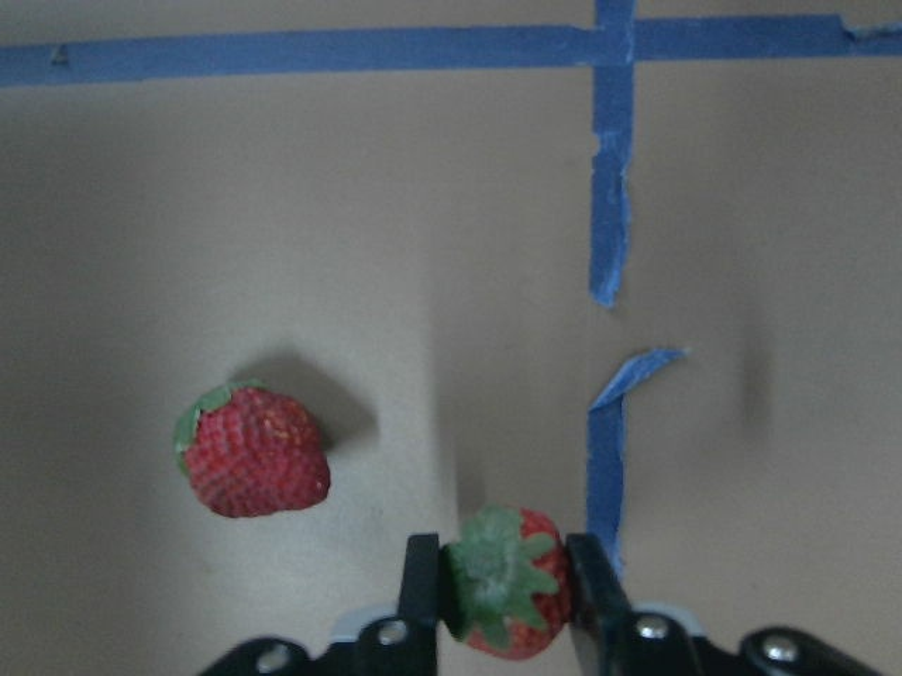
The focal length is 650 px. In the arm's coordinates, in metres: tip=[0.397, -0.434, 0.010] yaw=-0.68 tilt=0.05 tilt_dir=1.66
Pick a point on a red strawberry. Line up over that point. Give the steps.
Red strawberry: at (248, 451)
Spot straight below the gripper: (502, 575)
Offset right in the picture ≈ -0.057 m
Offset up in the picture ≈ 0.035 m
Picture right, in the arm's axes = (cos(yaw), sin(yaw)) = (cos(-0.68), sin(-0.68)) = (0.778, -0.629)
Picture up, in the arm's axes = (-sin(yaw), cos(yaw)) = (0.629, 0.778)
Move = offset right × picture right + offset up × picture up = -0.057 × (0.778, -0.629) + 0.035 × (0.629, 0.778) = (-0.022, 0.063) m
Goal = tip + move = (0.397, -0.434) + (-0.022, 0.063) = (0.375, -0.371) m
Length of the move = √((-0.022)² + 0.063²) = 0.067 m
Lined up to begin with (within 0.02 m)? 0.067 ≥ 0.02, so no
